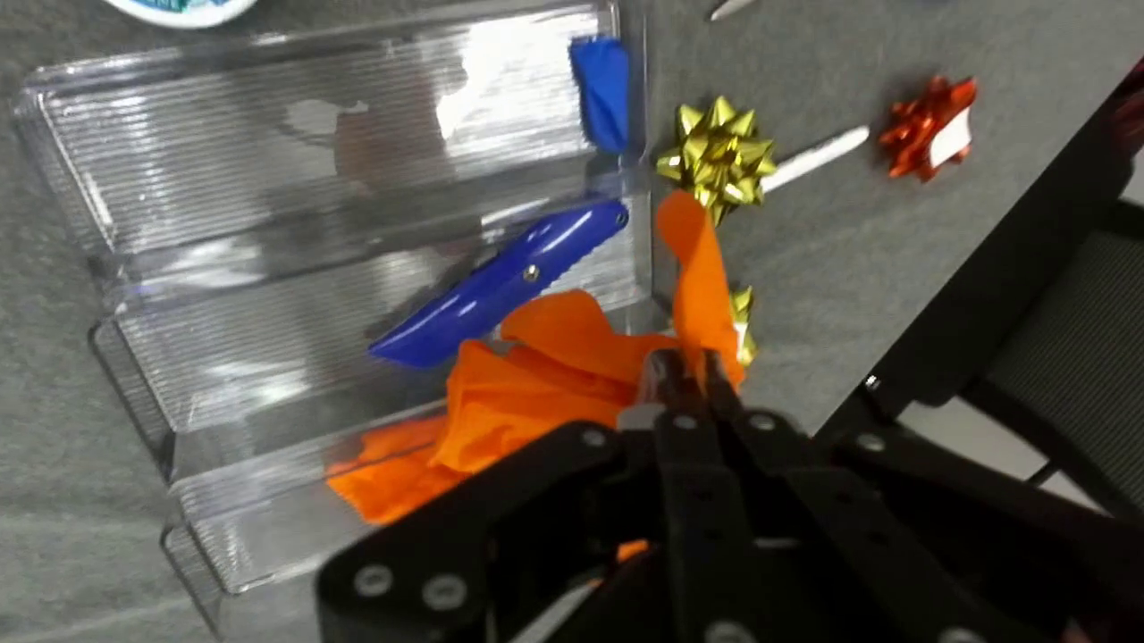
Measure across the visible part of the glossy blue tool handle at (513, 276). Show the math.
Actual size: about 13.6 cm
Opposite edges: (398, 362), (615, 201)
Size in pixels = sqrt((615 - 398)^2 + (362 - 201)^2) = 270 px
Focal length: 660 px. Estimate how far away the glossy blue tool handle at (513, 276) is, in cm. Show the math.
Depth = focal length * actual size / size in pixels = 660 * 13.6 / 270 = 33.2 cm
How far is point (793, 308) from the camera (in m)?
0.45
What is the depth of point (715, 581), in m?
0.08
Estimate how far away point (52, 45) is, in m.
0.25
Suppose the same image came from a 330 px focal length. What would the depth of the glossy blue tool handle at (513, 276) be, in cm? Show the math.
Depth = focal length * actual size / size in pixels = 330 * 13.6 / 270 = 16.6 cm
